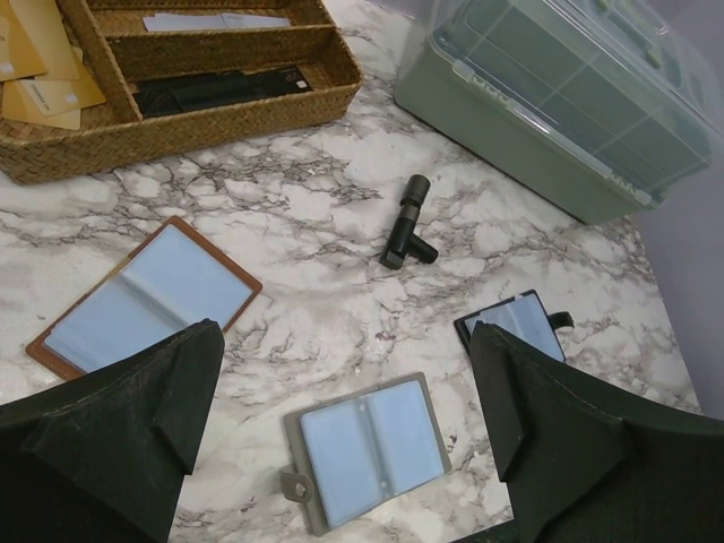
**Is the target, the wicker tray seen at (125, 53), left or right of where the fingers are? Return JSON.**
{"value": "left"}

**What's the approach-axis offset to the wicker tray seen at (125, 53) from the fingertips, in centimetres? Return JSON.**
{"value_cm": 32.1}

